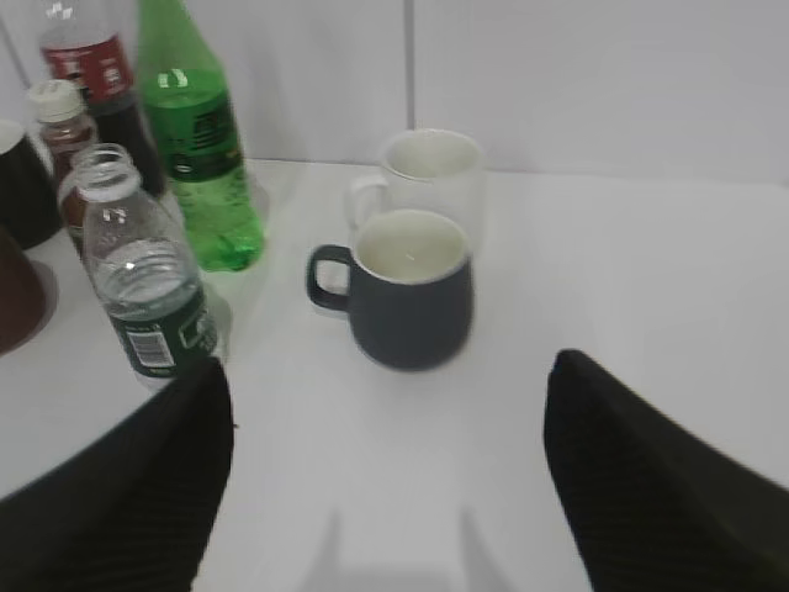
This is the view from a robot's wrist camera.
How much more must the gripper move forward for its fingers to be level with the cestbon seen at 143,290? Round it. 21cm
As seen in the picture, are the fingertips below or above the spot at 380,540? Above
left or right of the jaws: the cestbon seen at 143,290 Left
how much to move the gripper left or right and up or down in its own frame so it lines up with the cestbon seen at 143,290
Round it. Left: 13cm, then down: 8cm
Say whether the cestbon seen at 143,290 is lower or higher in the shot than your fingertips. Higher
